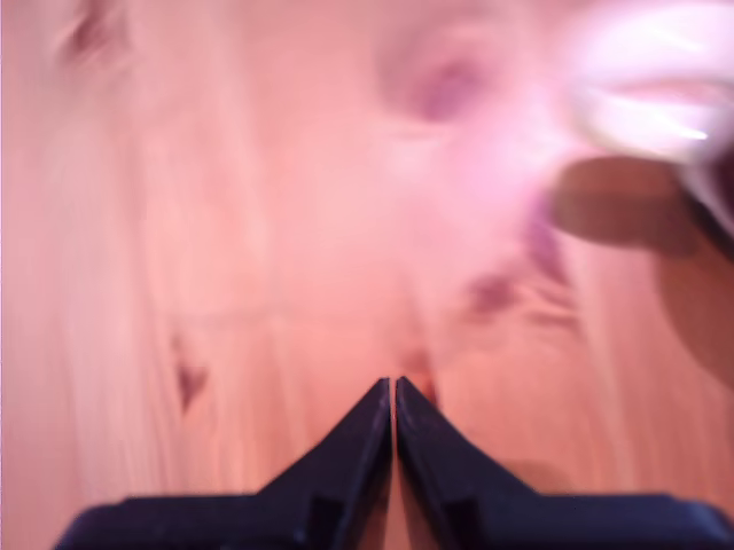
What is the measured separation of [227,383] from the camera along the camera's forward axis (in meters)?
0.184

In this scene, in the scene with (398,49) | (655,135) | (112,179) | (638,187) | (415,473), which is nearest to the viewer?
(415,473)

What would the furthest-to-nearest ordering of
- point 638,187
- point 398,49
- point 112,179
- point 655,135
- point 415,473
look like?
point 112,179 > point 398,49 > point 638,187 > point 655,135 > point 415,473

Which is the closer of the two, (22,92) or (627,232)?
(627,232)

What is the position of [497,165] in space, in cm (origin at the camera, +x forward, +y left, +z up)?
(16.5, -4.0, 3.6)

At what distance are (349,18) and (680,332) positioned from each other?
5.76 inches

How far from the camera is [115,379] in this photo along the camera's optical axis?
0.196 metres

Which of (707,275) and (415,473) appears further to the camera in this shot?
(707,275)

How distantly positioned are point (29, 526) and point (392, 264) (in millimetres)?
176

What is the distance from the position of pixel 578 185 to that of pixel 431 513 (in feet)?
0.381

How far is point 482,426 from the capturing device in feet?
0.530

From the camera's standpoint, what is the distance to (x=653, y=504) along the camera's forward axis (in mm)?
53

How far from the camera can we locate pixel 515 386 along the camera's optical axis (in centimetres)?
16.0

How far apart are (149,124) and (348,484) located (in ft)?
0.558

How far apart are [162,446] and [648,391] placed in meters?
0.163

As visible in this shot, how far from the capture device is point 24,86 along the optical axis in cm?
21.5

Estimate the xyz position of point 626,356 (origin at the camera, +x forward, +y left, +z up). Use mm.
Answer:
(152, -75, -23)

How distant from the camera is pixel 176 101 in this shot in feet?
0.643

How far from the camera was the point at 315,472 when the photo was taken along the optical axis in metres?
0.084

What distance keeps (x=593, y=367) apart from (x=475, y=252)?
49 millimetres

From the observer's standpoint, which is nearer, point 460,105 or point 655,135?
point 655,135

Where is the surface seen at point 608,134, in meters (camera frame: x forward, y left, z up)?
(0.128, -0.059, 0.036)

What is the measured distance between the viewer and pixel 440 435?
0.095 m
